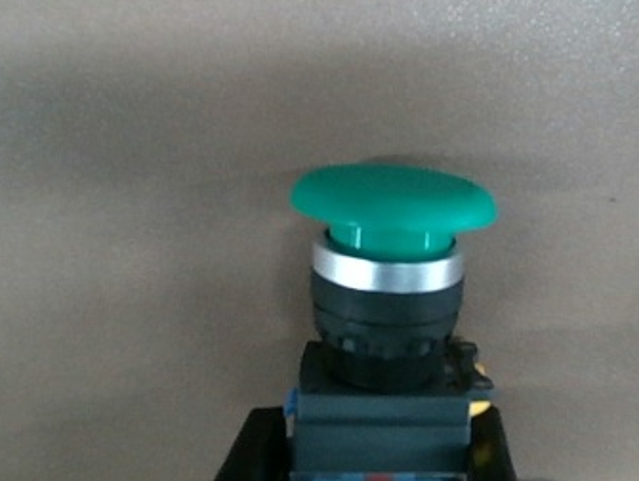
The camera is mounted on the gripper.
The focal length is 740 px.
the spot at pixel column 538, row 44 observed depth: 14.5 cm.
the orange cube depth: Not in this picture.
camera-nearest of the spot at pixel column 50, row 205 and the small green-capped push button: The small green-capped push button.
